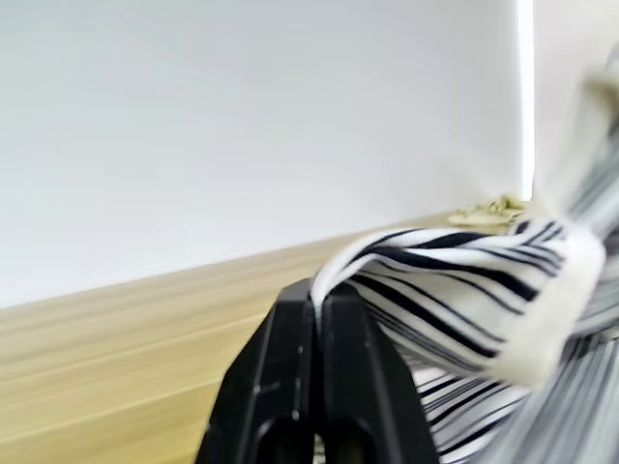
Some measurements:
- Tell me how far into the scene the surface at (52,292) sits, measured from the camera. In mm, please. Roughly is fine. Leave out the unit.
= 556
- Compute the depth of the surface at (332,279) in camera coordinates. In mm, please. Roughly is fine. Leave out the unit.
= 79
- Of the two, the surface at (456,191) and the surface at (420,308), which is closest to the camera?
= surface at (420,308)
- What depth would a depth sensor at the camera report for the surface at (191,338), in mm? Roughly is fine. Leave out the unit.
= 341
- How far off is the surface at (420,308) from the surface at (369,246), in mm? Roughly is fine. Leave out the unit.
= 27
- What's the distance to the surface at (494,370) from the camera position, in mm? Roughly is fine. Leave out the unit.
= 93
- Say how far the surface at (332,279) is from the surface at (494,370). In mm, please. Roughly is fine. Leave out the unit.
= 62
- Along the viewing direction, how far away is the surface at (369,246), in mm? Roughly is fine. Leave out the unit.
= 84
